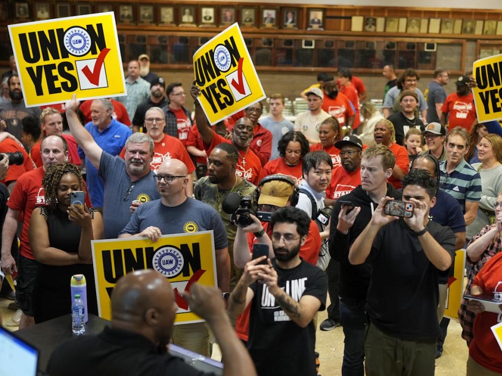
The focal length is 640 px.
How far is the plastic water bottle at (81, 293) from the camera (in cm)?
403.5
